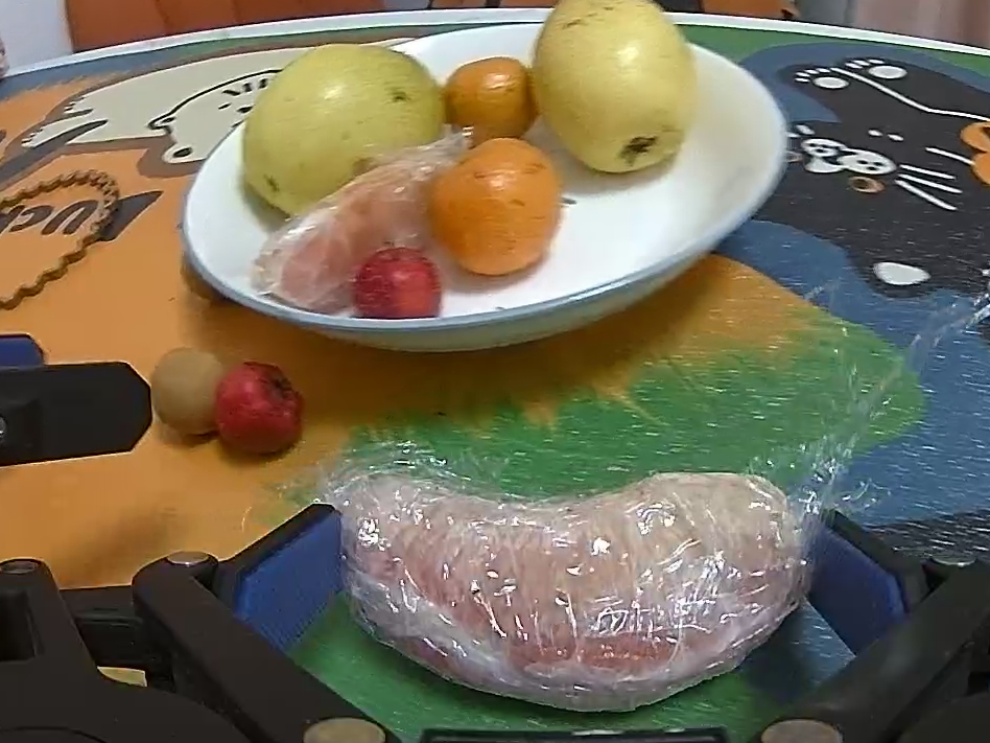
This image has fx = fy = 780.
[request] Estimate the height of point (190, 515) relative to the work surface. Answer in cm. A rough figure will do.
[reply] 0
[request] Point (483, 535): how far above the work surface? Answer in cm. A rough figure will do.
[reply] 5
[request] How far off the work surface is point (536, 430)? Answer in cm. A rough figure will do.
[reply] 0
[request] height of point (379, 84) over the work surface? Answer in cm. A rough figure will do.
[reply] 6
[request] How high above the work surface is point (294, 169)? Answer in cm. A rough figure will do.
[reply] 4
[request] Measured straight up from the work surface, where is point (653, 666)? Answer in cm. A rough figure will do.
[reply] 4
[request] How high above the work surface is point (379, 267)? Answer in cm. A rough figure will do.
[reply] 3
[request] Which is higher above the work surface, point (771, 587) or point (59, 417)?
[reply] point (59, 417)
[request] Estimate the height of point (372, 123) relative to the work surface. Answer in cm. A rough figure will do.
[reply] 5
